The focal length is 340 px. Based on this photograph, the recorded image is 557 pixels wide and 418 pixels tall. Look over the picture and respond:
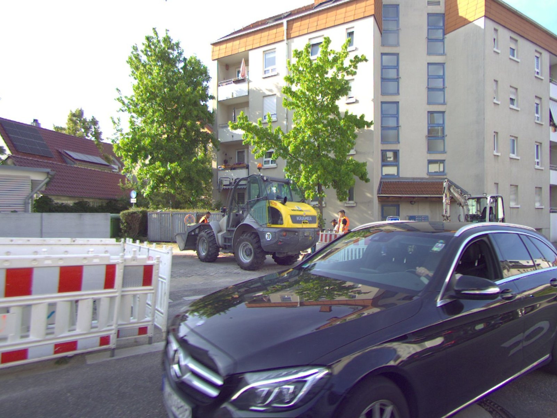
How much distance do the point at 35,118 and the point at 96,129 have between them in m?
9.24

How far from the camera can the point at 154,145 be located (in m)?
19.2

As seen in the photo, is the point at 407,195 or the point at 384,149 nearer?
the point at 407,195

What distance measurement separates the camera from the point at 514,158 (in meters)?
20.8

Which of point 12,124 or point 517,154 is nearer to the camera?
point 517,154

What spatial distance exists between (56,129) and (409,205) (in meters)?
31.8

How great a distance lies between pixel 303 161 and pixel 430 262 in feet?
41.5

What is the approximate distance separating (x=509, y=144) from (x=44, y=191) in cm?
2724

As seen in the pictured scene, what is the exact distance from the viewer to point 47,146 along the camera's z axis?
93.8 feet

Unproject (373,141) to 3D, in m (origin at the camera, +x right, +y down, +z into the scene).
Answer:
(5.21, -3.55, 19.08)

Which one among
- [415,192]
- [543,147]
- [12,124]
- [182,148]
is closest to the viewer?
[415,192]

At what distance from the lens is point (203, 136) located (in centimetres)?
2082

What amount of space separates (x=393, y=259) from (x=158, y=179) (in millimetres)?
19264

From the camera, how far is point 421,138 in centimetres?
2059

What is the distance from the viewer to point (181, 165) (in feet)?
60.2

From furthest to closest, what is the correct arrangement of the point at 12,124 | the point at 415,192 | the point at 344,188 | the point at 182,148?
the point at 12,124 > the point at 182,148 > the point at 415,192 > the point at 344,188

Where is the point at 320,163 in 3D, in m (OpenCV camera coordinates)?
(1.89, -1.97, 15.44)

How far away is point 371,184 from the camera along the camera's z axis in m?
18.7

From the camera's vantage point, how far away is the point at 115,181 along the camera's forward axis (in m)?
26.2

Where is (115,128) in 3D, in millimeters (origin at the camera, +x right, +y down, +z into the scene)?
(-9442, -4465, 19627)

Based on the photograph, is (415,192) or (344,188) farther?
(415,192)

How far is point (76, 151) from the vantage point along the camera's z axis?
103ft

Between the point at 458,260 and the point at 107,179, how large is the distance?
1047 inches
